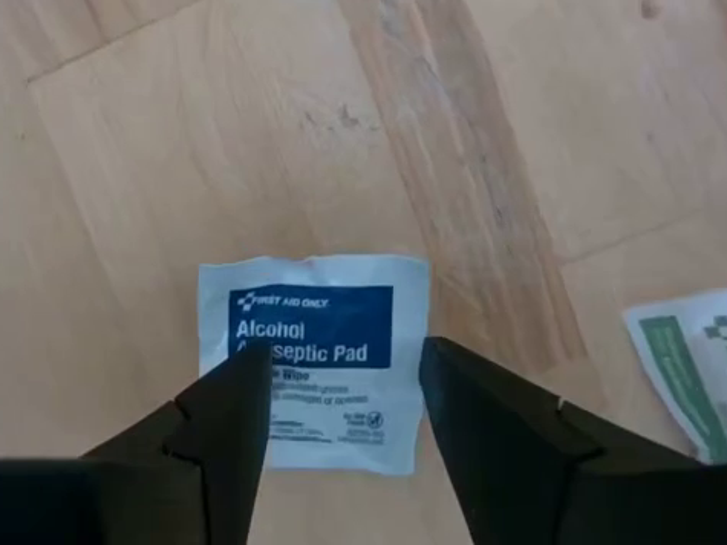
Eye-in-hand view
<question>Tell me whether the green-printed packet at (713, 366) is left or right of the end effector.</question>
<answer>right</answer>
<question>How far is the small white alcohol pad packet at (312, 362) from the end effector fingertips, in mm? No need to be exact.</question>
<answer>8</answer>
